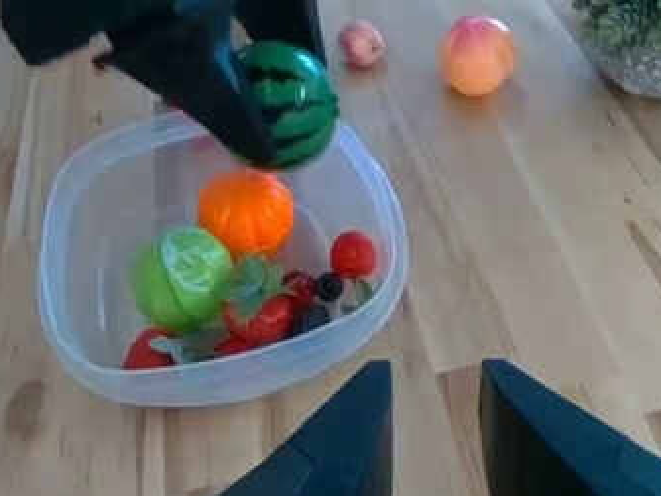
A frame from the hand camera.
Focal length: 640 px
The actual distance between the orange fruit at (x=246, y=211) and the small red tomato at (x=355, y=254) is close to 5.9 cm.
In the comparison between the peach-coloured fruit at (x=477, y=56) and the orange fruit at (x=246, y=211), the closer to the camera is the orange fruit.
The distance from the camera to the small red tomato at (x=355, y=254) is 33.2 cm.
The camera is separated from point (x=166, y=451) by 29.6 cm.
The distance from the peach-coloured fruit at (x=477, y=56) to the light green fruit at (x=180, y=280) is 25.0 cm.
